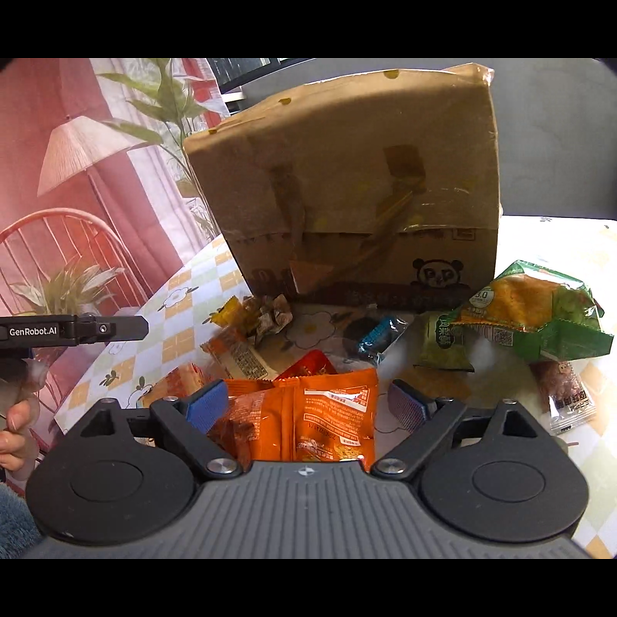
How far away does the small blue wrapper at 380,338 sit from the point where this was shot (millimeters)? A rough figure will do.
about 236 millimeters
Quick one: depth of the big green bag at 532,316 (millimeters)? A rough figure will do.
about 151 millimeters
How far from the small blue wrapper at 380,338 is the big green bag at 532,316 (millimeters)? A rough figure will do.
about 126 millimeters
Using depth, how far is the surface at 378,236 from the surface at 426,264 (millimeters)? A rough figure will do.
about 50 millimeters
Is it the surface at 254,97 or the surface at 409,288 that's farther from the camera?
the surface at 254,97
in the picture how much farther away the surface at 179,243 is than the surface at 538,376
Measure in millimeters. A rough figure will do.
about 453 millimeters
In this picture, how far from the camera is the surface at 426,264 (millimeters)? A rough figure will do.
about 236 millimeters
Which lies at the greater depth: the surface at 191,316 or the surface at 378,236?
the surface at 191,316
